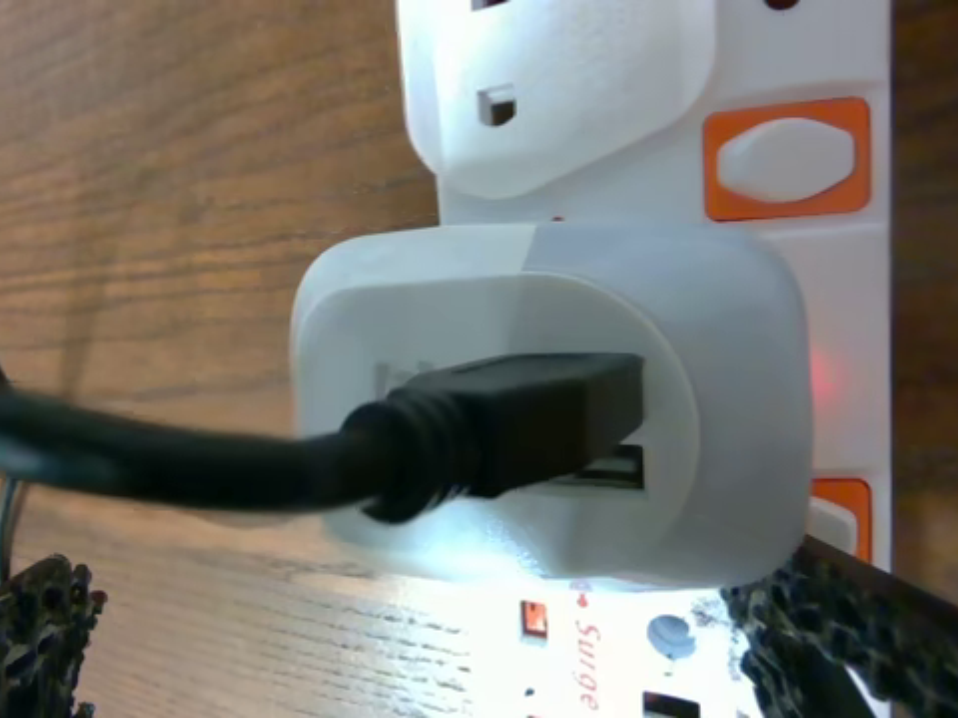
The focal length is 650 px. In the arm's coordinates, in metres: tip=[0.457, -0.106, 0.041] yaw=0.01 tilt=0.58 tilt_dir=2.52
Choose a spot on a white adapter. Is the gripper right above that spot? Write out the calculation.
White adapter: pixel (440, 298)
Going straight down, the gripper lands at: (501, 492)
Gap right in the picture ≈ 0.010 m (as if seen from straight overhead; perspective puts the point's pixel left of the landing spot)
Gap up in the picture ≈ 0.043 m
Picture right, in the arm's axes = (cos(yaw), sin(yaw)) = (cos(0.01), sin(0.01)) = (1.000, 0.010)
Picture up, in the arm's axes = (-sin(yaw), cos(yaw)) = (-0.010, 1.000)
Move = gap right × picture right + gap up × picture up = 0.010 × (1.000, 0.010) + 0.043 × (-0.010, 1.000) = (0.010, 0.043) m
Target = tip + move = (0.457, -0.106) + (0.010, 0.043) = (0.467, -0.063) m
Length of the move = √(0.010² + 0.043²) = 0.044 m
Lined up (within 0.02 m)? 0.044 ≥ 0.02, so no
